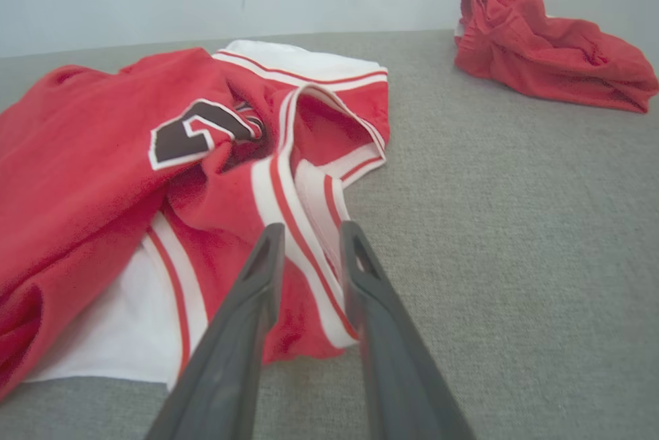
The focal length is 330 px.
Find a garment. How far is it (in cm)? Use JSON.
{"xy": [551, 56], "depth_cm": 23.5}
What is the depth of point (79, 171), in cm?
15.9
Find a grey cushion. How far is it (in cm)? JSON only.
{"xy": [553, 213], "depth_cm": 18.5}
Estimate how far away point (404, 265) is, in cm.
16.8
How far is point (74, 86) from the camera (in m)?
0.196
